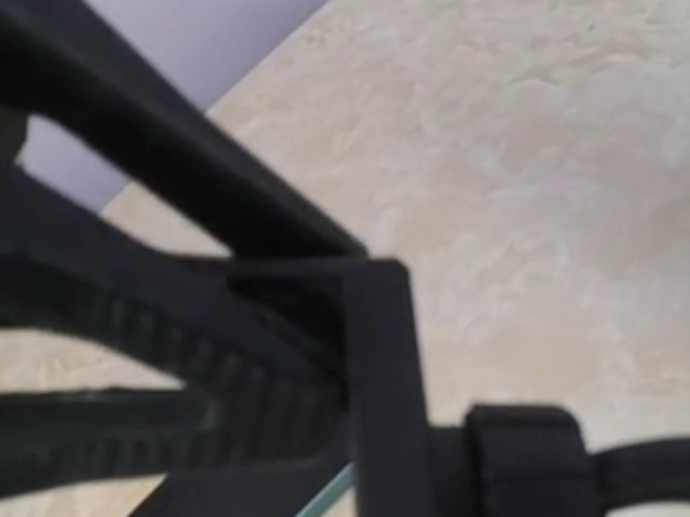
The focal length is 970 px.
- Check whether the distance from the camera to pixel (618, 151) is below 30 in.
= Yes.
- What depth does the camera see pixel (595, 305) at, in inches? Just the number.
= 14.5
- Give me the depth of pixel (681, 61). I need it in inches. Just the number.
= 16.8
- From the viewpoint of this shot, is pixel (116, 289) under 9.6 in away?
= Yes.
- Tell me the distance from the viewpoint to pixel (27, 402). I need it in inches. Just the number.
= 4.9
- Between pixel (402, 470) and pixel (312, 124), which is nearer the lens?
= pixel (402, 470)
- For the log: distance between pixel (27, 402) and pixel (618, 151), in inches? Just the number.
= 13.2
